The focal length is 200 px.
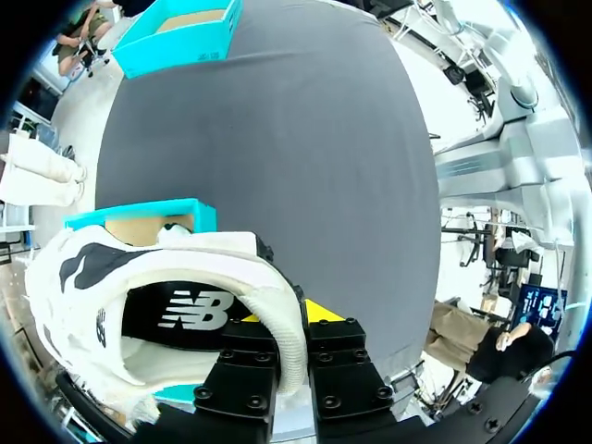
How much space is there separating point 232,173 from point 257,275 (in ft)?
1.055

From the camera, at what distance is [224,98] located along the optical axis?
349 millimetres

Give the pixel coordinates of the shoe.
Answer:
(121, 288)

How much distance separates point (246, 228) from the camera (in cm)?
37.3

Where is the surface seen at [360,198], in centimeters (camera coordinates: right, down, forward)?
(15.3, -6.6, 43.2)

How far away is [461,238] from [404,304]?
6.322 ft

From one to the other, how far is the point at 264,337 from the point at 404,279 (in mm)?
529

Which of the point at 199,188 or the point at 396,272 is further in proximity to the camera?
the point at 396,272

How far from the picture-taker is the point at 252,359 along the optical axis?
2.60 inches

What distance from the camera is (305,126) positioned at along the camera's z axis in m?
0.397

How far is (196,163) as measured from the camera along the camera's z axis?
1.127ft

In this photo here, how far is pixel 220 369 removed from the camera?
0.182 ft

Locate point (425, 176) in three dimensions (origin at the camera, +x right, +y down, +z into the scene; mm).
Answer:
(410, -158, 495)

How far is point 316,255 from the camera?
40.9 centimetres

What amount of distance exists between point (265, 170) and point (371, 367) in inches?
14.69

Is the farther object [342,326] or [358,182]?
[358,182]

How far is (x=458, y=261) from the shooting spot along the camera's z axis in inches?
64.44

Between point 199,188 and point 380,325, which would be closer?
point 199,188
